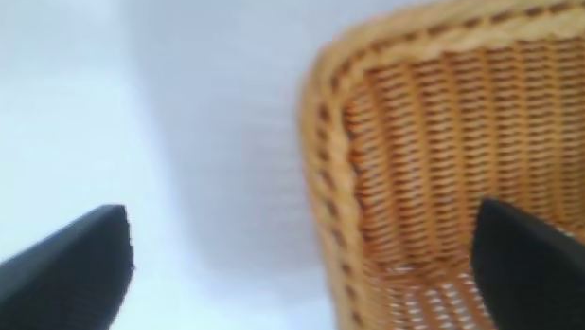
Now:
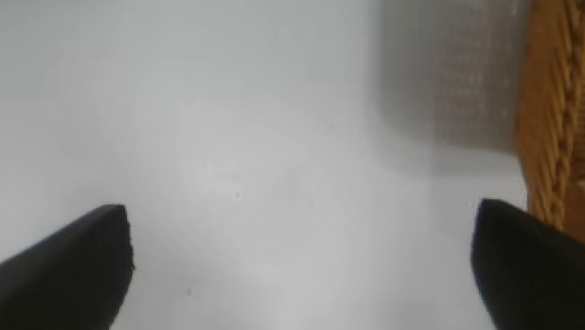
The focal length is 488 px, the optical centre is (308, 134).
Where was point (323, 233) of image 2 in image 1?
out of view
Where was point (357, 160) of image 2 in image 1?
[189, 318]
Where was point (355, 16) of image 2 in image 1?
[147, 172]
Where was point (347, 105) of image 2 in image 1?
[163, 265]
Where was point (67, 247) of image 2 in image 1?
on the gripper
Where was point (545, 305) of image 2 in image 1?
on the gripper
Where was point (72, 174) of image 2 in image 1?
out of view
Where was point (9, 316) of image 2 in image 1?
on the gripper
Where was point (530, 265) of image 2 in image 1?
on the gripper
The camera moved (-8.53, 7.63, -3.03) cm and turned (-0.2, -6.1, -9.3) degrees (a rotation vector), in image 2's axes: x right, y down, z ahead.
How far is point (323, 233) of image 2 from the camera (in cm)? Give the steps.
Same point in image 1: out of view, so can't triangulate
Depth ≈ 33.0 cm
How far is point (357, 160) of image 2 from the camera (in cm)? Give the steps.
Same point in image 1: (189, 318)
Lens distortion: small
Without the rotation = (189, 318) rotated by (0.2, 6.1, 9.3) degrees = (216, 295)
Shift in x = 216 − 357 = -141 px
Pixels from centre = 216 − 308 = -92 px
Depth = (focal length × move right − pixels from centre × move ahead) / shift = (488 × (-8.53) − (-92) × (-3.03)) / (-141) = (-4162.64 − 278.76) / (-141) = -4441.4 / (-141) = 31.5 cm
